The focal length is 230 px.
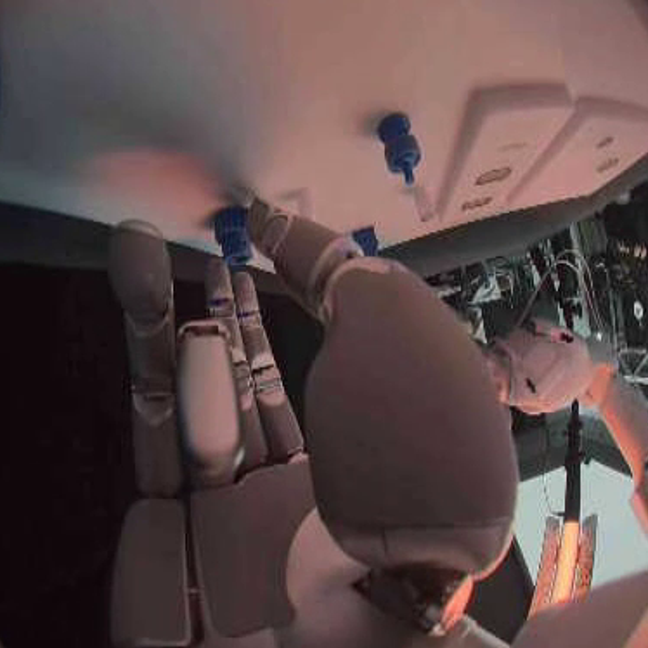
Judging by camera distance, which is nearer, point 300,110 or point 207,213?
point 300,110

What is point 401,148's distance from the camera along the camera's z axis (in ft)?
0.250

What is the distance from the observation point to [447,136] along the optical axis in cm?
8.8

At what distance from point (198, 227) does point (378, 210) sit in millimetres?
116

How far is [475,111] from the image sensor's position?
68 millimetres

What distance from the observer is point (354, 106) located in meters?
0.069

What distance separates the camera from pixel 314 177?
0.105 meters

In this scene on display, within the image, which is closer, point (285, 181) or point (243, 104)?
point (243, 104)

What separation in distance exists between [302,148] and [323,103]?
0.068ft

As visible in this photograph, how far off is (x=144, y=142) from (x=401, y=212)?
159 millimetres

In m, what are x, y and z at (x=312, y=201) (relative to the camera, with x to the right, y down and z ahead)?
(-0.006, -0.055, 0.125)

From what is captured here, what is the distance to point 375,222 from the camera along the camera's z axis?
6.74 inches

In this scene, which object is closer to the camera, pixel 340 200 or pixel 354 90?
pixel 354 90

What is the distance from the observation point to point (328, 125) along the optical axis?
0.076 meters

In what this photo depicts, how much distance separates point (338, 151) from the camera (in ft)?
0.296

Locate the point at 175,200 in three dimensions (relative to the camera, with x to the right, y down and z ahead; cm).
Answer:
(-6.7, -4.6, 8.7)

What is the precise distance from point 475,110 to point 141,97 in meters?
0.116

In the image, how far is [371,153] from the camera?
0.095m

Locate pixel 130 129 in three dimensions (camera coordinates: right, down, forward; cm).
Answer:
(-5.8, -4.9, 4.7)

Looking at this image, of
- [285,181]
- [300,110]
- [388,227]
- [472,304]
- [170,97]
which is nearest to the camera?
[170,97]

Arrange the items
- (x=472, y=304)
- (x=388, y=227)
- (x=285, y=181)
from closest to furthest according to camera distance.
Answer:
1. (x=285, y=181)
2. (x=388, y=227)
3. (x=472, y=304)

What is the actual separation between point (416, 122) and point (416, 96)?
1.3 cm
